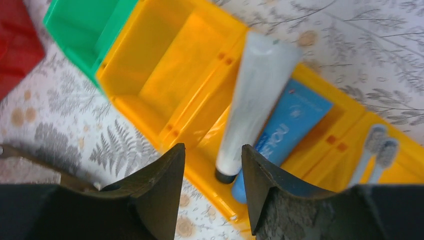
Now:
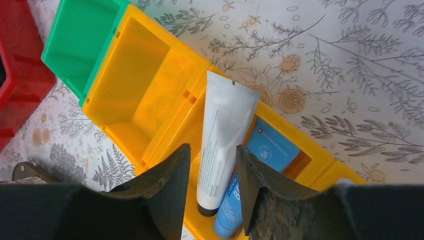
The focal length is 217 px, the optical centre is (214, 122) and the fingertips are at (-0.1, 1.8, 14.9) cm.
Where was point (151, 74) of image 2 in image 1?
[165, 46]
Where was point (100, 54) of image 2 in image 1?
[111, 22]
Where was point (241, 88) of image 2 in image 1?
[283, 47]
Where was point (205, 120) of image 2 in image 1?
[239, 82]
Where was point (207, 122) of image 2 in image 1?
[241, 84]
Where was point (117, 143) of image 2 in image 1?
[128, 115]
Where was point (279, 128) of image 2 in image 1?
[313, 86]
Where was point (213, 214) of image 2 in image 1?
[232, 181]
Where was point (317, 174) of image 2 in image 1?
[349, 125]
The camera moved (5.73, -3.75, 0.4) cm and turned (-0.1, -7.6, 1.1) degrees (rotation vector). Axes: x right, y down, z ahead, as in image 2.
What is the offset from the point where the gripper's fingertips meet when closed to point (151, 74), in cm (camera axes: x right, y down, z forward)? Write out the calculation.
Match in image 1: (165, 46)
Lens distortion: small
Corrected for the turn = (165, 46) rotated by (0.1, 7.6, -1.1) degrees = (193, 48)
Shift in x = 193 − 151 = 42 px
Pixels from centre = 193 − 214 = -21 px
Depth = (focal length × move right − pixels from centre × move ahead) / shift = (217 × 5.73 − (-21) × 0.4) / 42 = (1243.41 − (-8.4)) / 42 = 1251.81 / 42 = 29.8 cm
Right of the camera = (x − centre x) × depth / focal length = (151 − 214) × 29.8 / 217 = -8.7 cm
Down from the camera = (y − centre y) × depth / focal length = (74 − 122) × 29.8 / 217 = -6.6 cm
From the fingertips = (right, down, depth) − fingertips = (-8.7, -6.6, 29.8) − (-0.1, 1.8, 14.9) = (-8.6, -8.4, 14.9) cm
Between the fingers? no
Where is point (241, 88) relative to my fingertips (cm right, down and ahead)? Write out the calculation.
Match in image 1: (283, 47)
Lens distortion: small
Corrected for the turn = (283, 47) rotated by (0.1, 7.6, -1.1) degrees = (315, 41)
Shift in x = 315 − 241 = 74 px
Pixels from centre = 315 − 214 = 101 px
Depth = (focal length × move right − pixels from centre × move ahead) / shift = (217 × 5.73 − 101 × 0.4) / 74 = (1243.41 − 40.4) / 74 = 1203.01 / 74 = 16.3 cm
Right of the camera = (x − centre x) × depth / focal length = (241 − 214) × 16.3 / 217 = 2.0 cm
Down from the camera = (y − centre y) × depth / focal length = (88 − 122) × 16.3 / 217 = -2.6 cm
From the fingertips = (right, down, depth) − fingertips = (2.0, -2.6, 16.3) − (-0.1, 1.8, 14.9) = (2.1, -4.4, 1.4) cm
Between the fingers? no
